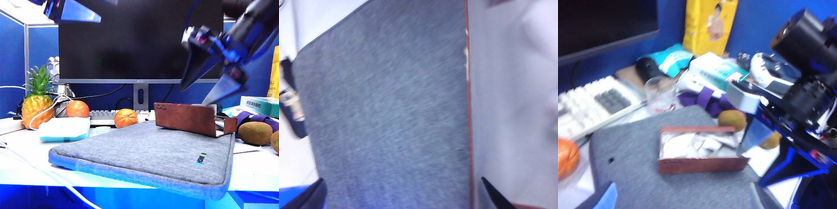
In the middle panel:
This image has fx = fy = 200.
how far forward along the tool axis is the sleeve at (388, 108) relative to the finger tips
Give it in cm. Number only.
10.8
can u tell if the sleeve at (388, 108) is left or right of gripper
left
